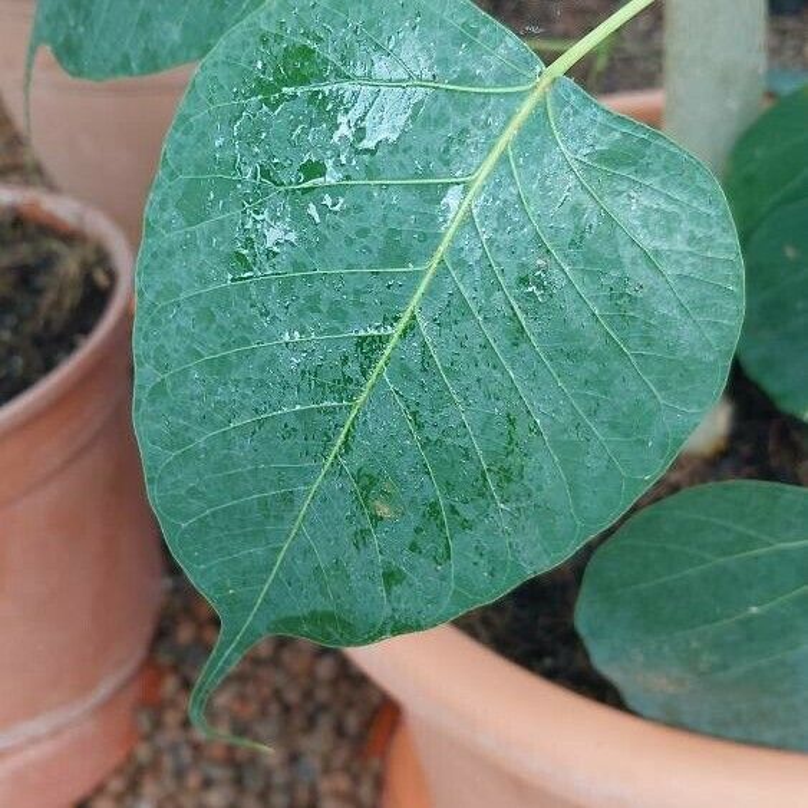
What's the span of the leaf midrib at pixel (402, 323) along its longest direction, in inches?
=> It measures roughly 5.8 inches.
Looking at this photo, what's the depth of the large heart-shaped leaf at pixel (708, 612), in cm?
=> Roughly 43.5 centimeters from the viewpoint.
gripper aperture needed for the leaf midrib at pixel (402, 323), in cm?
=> Best guess: 0.2 centimeters.
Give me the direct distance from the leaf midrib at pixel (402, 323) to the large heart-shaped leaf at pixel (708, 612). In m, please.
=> I get 0.133 meters.
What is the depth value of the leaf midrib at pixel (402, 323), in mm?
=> 359 millimeters.
